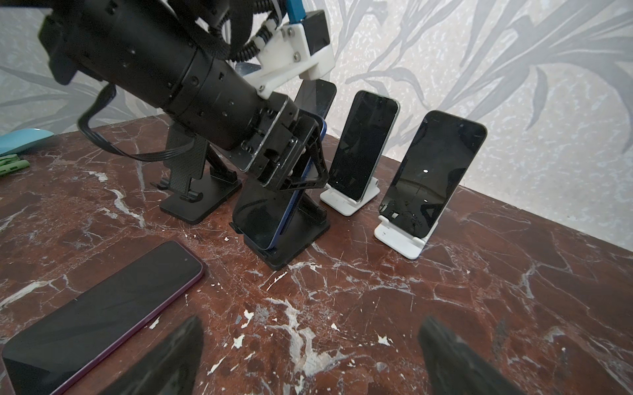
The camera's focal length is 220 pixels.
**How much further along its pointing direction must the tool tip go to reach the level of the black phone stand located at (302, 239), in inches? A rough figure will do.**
8

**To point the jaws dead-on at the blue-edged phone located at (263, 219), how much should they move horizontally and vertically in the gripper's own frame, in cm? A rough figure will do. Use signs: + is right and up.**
-5, -4

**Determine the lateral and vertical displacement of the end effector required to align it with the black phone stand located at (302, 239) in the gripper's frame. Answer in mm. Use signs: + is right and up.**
-12, -96

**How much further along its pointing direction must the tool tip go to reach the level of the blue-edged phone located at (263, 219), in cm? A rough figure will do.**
15

